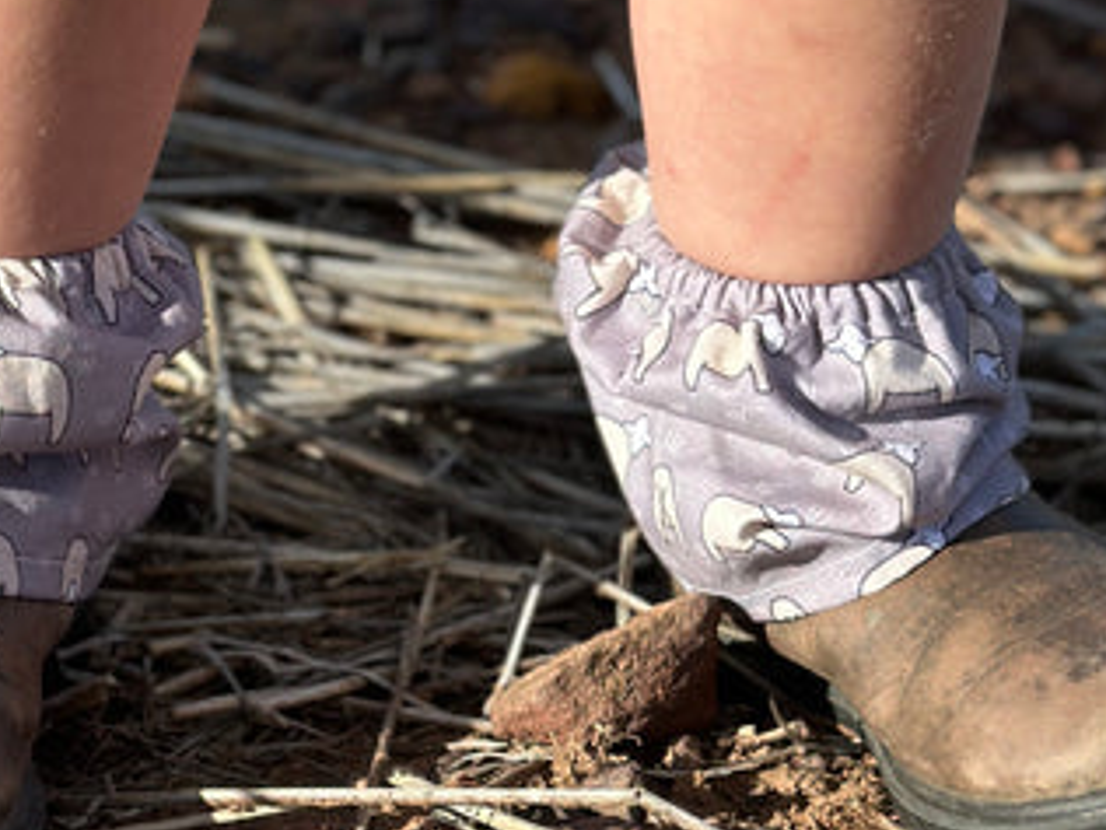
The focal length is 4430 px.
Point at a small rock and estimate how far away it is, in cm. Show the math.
Position in the image: (621, 684)
Opposite edges: (495, 726), (712, 649)
Span in pixels = √((712 - 495)² + (726 - 649)²) = 230 px
Real span ≈ 4.2 cm
Depth = focal length · real span / span in pixels = 4430 · 4.2 / 230 = 80.9 cm
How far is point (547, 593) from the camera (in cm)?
87.9
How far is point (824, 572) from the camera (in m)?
0.823
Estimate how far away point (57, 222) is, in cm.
80.4
